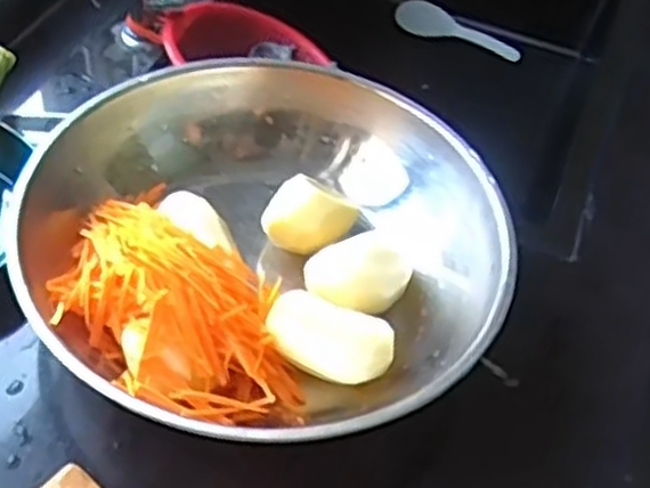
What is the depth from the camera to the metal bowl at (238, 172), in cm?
57.7
